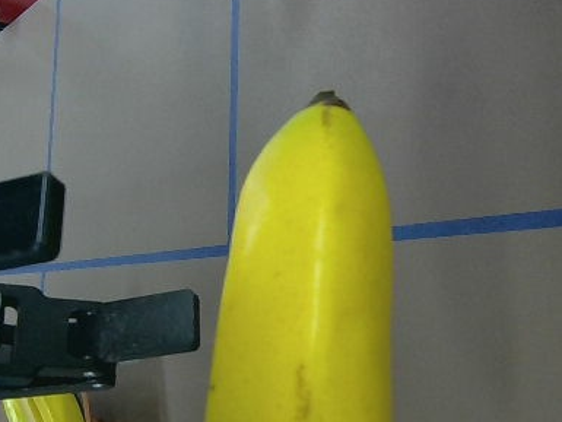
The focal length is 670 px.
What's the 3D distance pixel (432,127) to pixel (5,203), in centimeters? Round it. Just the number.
33
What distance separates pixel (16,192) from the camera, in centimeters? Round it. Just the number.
16
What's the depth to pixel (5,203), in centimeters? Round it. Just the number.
16
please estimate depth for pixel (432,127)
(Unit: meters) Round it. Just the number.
0.45
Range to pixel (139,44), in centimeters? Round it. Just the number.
75
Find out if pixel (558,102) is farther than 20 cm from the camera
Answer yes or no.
Yes
